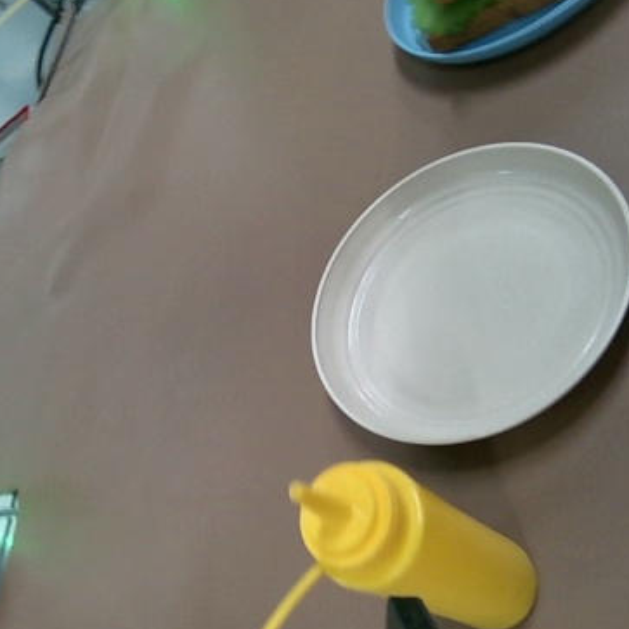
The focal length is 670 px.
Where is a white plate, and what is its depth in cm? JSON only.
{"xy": [472, 295], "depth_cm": 41.3}
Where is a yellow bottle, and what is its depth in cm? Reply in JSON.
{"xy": [380, 532], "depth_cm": 23.1}
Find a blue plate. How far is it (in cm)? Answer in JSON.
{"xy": [515, 35], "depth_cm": 45.0}
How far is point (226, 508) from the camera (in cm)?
47.9
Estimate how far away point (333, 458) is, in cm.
43.8
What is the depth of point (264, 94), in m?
0.662
